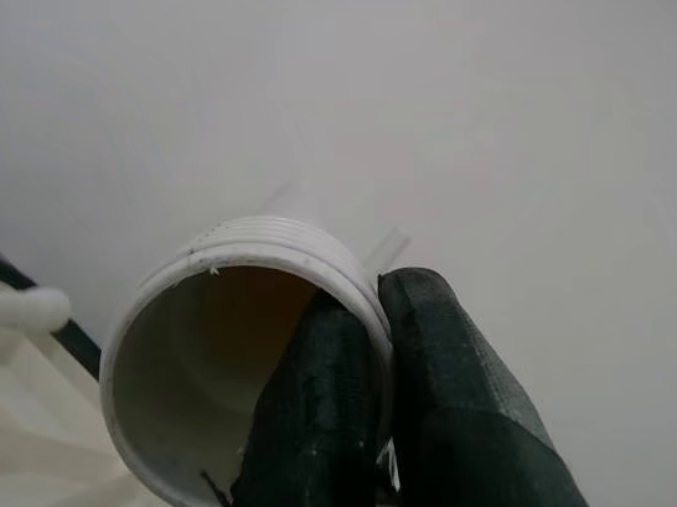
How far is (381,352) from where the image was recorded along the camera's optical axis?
0.247 feet

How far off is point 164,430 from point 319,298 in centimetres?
3.7

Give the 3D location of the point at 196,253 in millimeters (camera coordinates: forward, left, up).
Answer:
(75, 21, 0)

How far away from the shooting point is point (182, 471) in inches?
3.29

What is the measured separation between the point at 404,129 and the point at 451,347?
604mm

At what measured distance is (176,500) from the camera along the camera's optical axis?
0.08m

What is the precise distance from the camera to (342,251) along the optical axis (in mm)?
91

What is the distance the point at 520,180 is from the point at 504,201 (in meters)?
0.03

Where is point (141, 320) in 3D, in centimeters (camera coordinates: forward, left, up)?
(8.2, 3.2, -1.1)

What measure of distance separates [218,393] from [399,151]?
1.889 feet

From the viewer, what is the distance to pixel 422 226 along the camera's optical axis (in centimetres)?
64.0

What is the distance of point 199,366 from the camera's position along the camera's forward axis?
102 millimetres

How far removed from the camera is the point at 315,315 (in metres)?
0.07

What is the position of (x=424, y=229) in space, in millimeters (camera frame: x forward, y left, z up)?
(639, -108, 29)

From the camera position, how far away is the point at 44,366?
22.03 inches

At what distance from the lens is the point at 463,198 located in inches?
24.45

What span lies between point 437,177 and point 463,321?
57.7 centimetres
